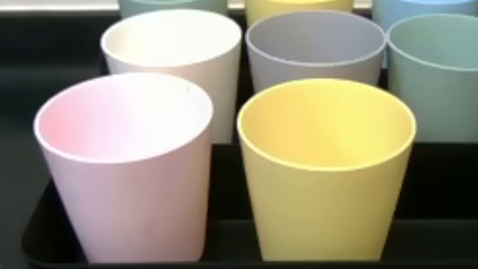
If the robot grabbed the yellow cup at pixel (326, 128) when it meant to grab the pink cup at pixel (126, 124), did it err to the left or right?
right
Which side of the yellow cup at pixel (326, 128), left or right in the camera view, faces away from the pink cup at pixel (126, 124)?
right
